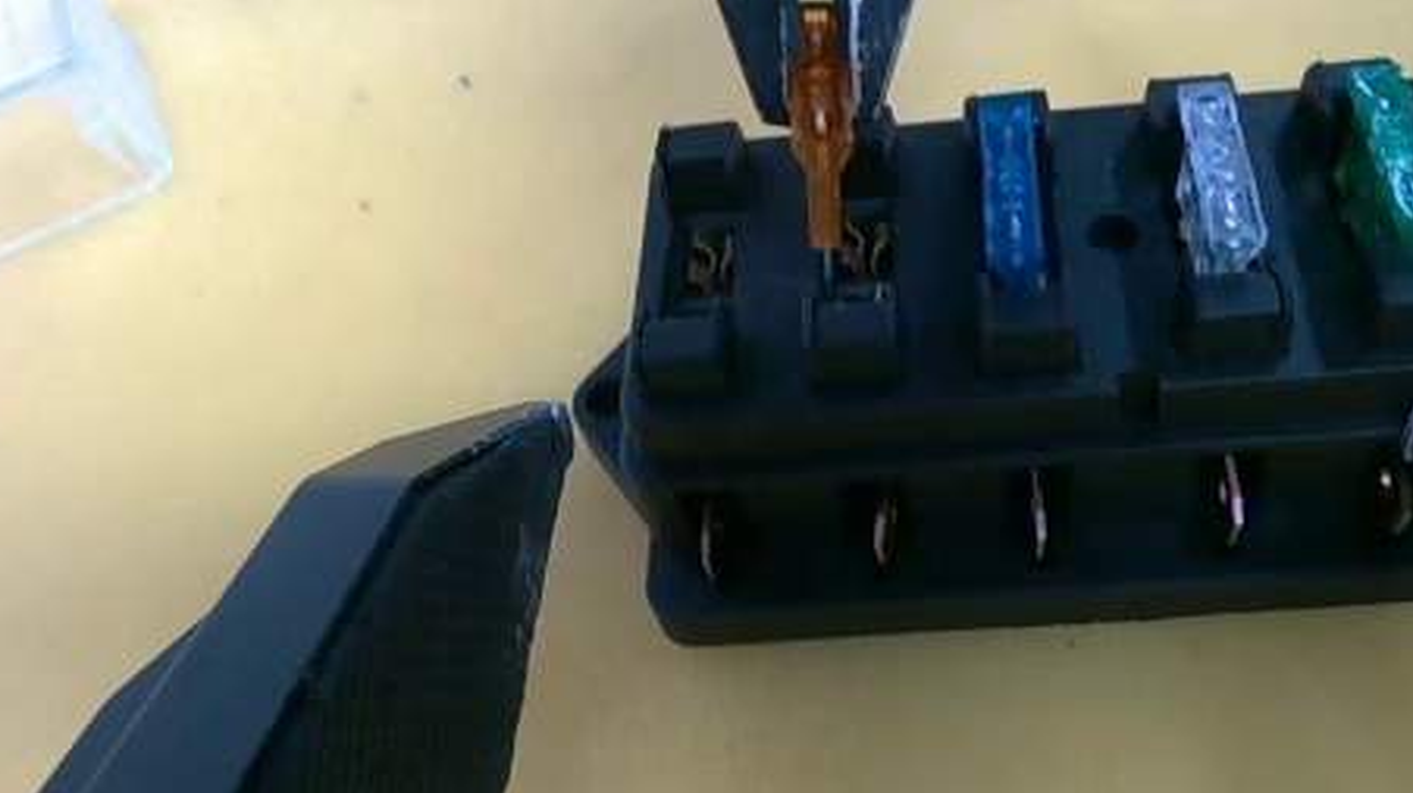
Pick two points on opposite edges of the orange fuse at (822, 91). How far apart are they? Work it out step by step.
Physical span ≈ 2.2 cm
Endpoints: (822, 4), (822, 249)
Apparent span = 249 - 4 = 245 px
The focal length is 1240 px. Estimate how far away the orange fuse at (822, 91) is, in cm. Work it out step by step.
Depth = focal length · physical span / apparent span = 1240 · 2.2 / 245 = 11.1 cm
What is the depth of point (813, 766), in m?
0.116
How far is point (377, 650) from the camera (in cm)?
6.8
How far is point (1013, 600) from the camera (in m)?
0.114
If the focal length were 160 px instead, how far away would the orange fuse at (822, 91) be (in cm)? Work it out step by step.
Depth = focal length · physical span / apparent span = 160 · 2.2 / 245 = 1.4 cm
